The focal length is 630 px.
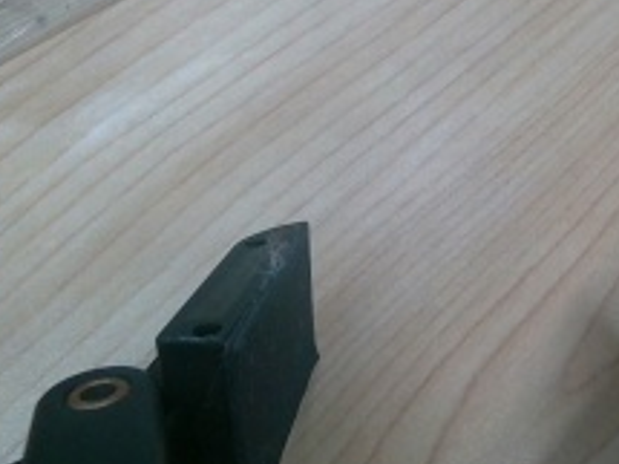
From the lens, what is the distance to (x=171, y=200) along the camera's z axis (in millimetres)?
125

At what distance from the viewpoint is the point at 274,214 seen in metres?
0.122

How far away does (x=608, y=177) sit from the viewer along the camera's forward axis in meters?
0.117

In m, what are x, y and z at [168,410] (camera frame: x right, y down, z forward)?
(-0.014, 0.019, 0.069)

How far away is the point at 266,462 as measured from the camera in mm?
76

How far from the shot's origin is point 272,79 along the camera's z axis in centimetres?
13.6

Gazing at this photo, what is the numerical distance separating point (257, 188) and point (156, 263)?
23mm

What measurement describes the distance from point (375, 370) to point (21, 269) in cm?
6.6

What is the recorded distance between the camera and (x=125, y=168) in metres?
0.130

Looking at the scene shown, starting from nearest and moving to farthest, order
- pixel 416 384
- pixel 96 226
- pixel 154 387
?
pixel 154 387 < pixel 416 384 < pixel 96 226

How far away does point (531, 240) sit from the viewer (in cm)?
11.3

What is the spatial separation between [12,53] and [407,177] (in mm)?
88

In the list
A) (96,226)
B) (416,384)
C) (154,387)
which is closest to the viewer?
(154,387)

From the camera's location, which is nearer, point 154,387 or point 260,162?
point 154,387

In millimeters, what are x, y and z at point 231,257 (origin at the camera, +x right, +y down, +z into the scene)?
(-10, 3, 86)

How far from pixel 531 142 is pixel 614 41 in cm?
3.5

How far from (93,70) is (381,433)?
9.6 centimetres

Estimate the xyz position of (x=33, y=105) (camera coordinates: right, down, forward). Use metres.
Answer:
(-0.054, -0.025, 0.139)

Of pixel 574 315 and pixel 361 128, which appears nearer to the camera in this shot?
pixel 574 315

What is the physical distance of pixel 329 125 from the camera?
0.129m

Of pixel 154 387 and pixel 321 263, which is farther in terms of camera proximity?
pixel 321 263

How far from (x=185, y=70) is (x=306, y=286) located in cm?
6.7

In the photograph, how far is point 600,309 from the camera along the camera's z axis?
10.5cm
